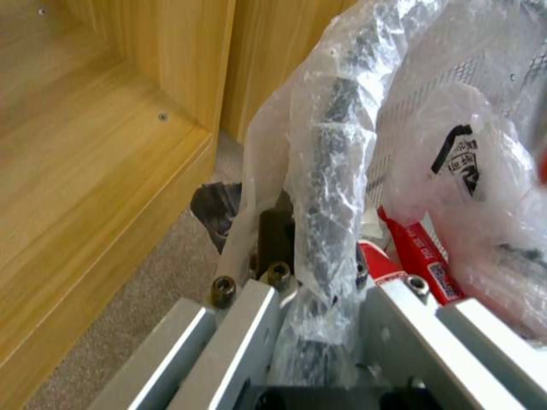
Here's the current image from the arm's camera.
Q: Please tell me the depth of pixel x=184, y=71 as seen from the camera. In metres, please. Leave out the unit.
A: 0.432
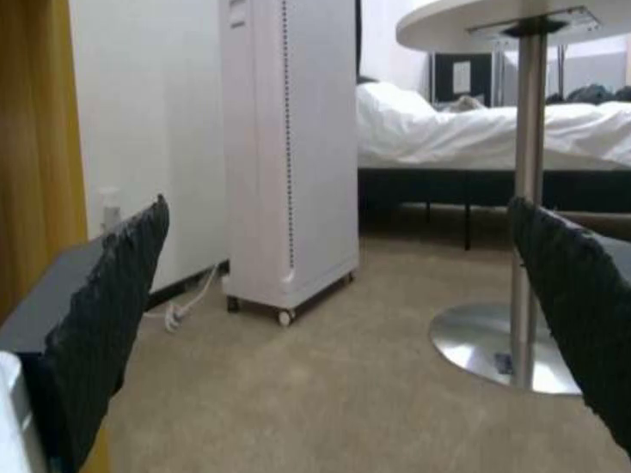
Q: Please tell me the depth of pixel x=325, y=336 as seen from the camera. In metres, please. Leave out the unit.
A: 1.328
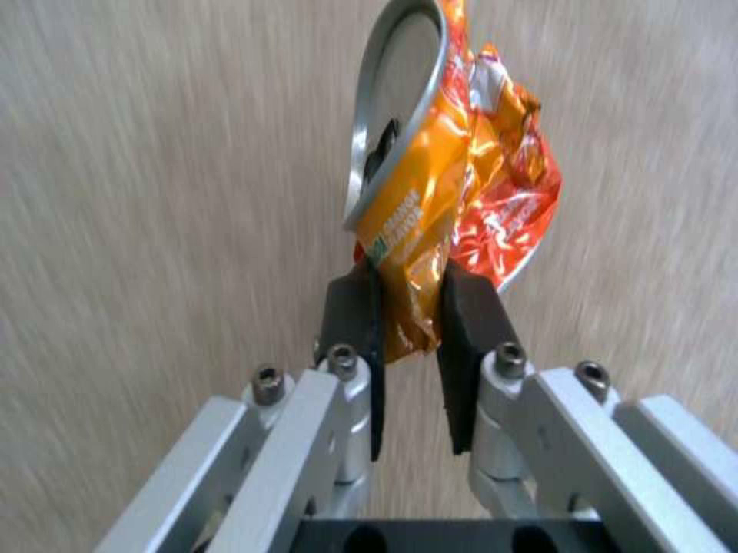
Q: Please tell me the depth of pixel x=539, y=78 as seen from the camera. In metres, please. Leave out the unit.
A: 0.198
